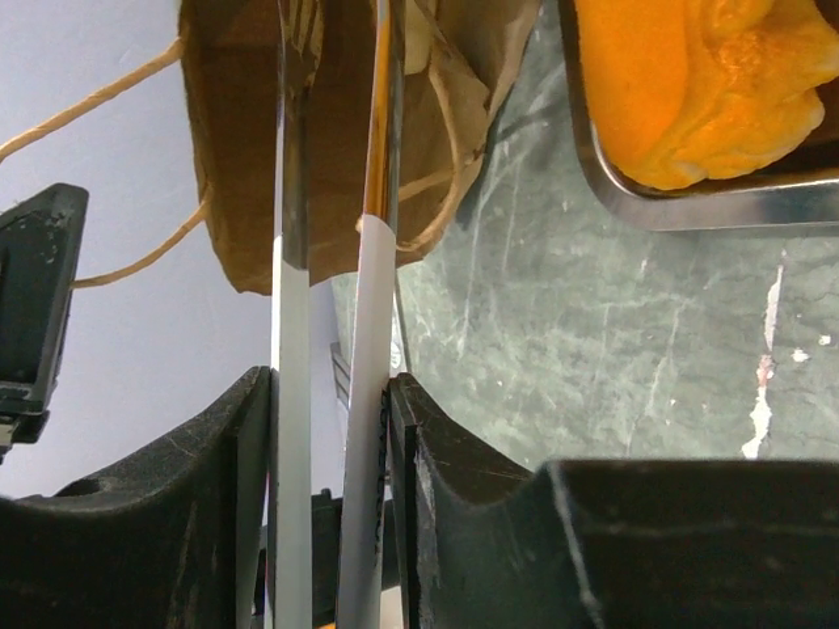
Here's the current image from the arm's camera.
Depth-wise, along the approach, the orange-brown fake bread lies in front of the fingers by 4cm.
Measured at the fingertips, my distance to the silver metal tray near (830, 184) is 13cm.
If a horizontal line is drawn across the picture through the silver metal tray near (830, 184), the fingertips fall below it.
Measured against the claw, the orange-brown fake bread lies right.
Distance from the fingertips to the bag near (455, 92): 18cm.
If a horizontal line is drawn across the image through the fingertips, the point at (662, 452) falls below it.
